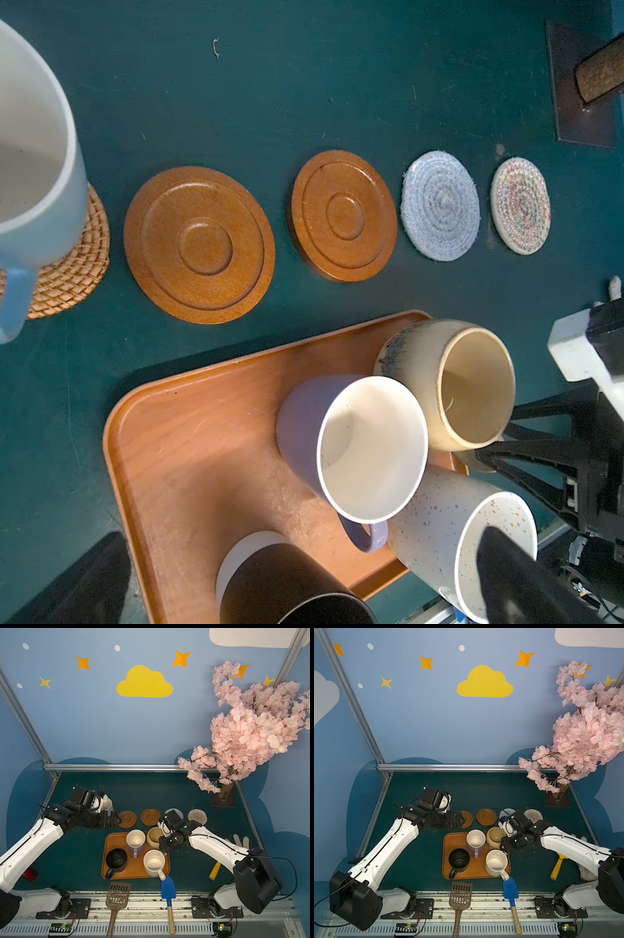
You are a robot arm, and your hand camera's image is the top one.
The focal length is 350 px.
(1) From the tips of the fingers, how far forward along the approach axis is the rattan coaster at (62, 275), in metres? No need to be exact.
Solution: 0.15 metres
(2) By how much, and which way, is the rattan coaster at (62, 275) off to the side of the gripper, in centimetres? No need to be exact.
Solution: left 15 centimetres
